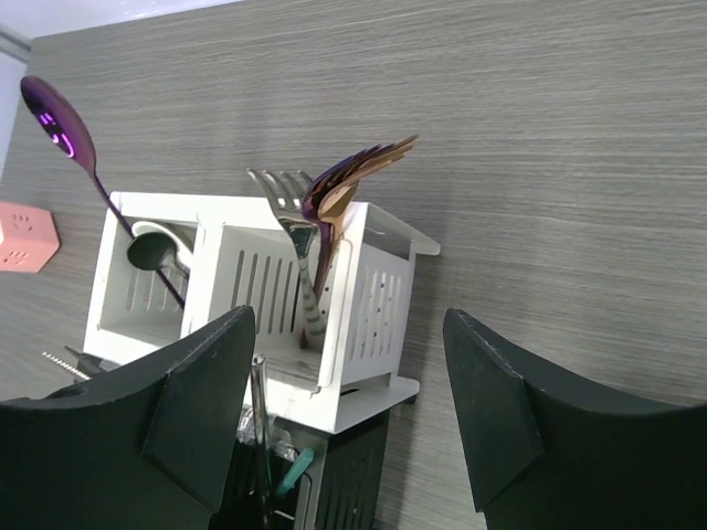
If you compare the fork located at <301, 231> and the slim utensil located at <50, 107>, the one nearest the gripper jaws is the fork.
